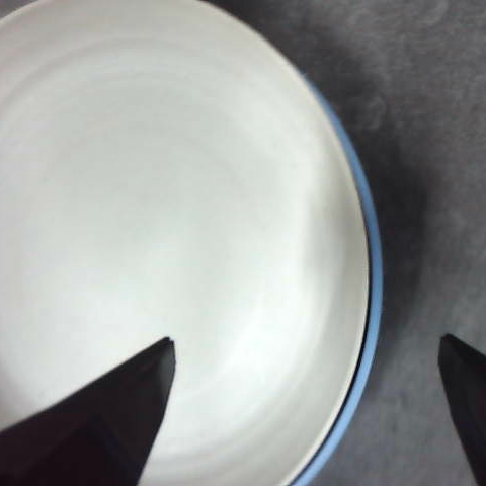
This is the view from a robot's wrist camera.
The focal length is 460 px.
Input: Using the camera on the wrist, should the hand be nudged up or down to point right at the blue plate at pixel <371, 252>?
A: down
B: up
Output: B
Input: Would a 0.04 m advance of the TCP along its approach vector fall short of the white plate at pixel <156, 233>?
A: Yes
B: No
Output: A
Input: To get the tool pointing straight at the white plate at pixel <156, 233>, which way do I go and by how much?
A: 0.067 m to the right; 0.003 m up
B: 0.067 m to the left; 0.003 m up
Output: B
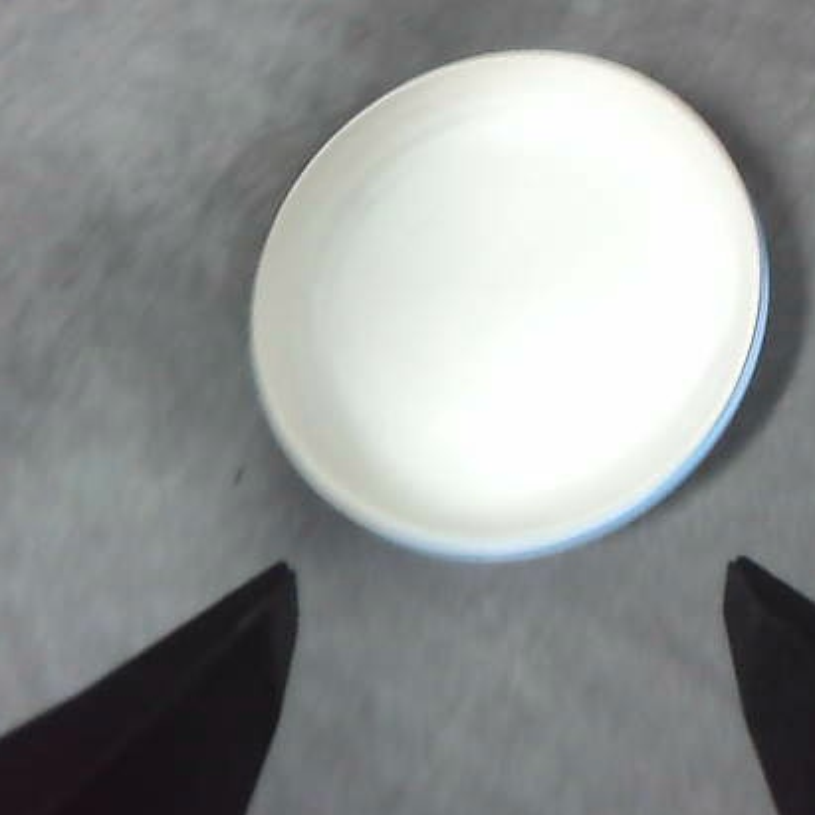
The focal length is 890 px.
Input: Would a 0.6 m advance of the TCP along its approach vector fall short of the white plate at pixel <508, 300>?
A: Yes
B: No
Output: B
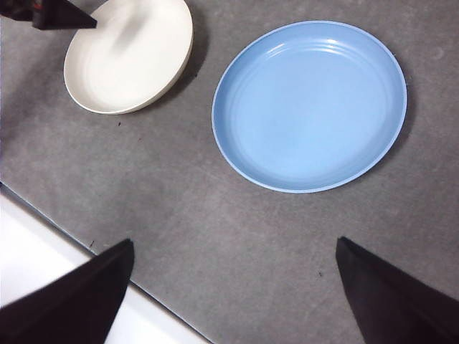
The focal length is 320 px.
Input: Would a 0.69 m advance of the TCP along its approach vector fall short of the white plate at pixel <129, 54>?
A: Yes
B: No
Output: B
